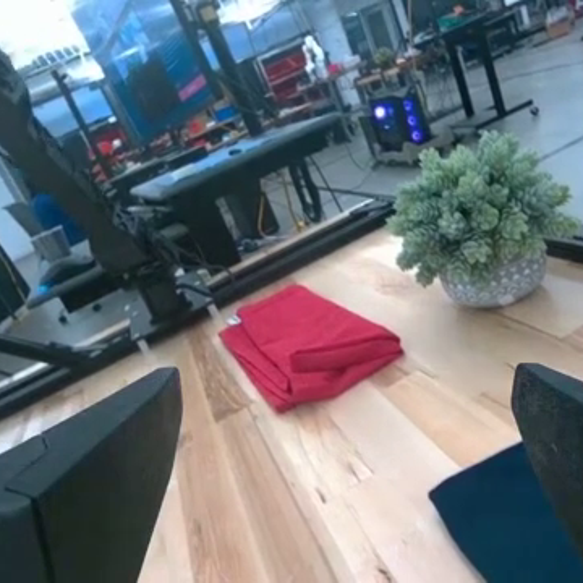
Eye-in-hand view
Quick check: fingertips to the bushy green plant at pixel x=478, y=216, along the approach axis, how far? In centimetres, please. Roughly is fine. 30
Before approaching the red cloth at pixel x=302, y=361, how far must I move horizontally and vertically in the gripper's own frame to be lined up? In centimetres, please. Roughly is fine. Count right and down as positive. (-1, 16)
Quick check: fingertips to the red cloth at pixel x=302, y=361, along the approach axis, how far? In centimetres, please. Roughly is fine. 31
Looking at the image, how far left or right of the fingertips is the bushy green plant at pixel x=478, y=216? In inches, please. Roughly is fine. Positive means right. 5
